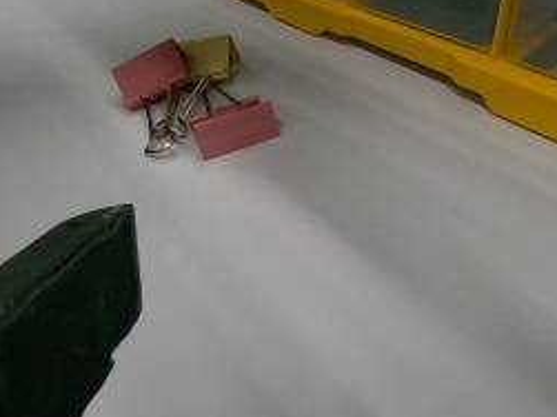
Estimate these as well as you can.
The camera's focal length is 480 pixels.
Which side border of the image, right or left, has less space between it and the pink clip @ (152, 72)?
Left.
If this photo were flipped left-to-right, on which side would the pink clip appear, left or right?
Right.
